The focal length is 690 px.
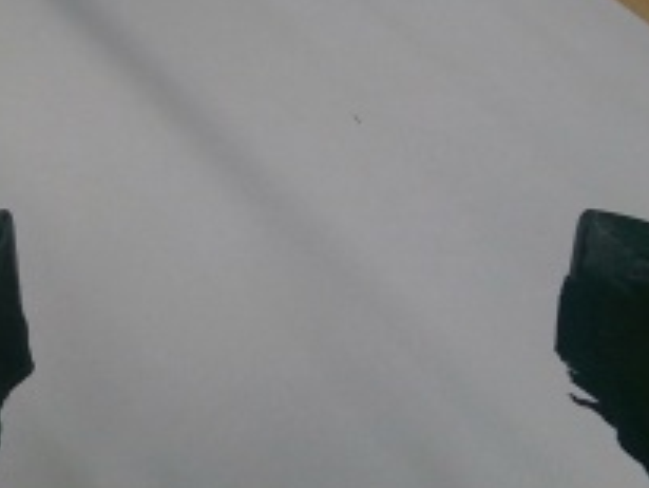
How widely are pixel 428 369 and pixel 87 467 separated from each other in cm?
10.2

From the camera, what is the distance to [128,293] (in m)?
0.19

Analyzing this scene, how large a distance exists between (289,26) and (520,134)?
106mm

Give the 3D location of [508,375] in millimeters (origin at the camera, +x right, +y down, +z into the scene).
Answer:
(55, 40, 221)

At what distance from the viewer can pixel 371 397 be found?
199 millimetres

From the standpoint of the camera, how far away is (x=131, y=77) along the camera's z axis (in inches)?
9.26

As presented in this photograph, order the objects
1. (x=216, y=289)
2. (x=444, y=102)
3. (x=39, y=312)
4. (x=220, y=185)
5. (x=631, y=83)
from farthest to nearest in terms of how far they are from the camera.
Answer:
(x=631, y=83) → (x=444, y=102) → (x=220, y=185) → (x=216, y=289) → (x=39, y=312)

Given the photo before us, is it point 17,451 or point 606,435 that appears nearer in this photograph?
point 17,451

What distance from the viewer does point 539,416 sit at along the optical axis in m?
0.22

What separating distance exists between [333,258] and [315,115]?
64 millimetres

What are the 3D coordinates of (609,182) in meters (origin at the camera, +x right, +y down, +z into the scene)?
(0.115, -0.026, 0.299)

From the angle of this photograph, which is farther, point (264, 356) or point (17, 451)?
point (264, 356)

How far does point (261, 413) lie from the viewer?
0.601ft

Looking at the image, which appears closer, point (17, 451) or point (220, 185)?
point (17, 451)

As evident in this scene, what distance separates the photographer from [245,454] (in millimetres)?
175

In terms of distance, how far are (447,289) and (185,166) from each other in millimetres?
95

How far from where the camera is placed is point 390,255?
23.2 centimetres

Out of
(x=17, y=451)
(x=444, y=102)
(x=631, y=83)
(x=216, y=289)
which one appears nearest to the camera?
(x=17, y=451)

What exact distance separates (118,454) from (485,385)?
0.363ft

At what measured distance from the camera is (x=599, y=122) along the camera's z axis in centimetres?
32.4

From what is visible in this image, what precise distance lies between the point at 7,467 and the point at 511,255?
0.579 ft

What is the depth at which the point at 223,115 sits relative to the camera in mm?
241

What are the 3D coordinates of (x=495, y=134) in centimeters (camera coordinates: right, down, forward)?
(6.9, -4.5, 29.2)
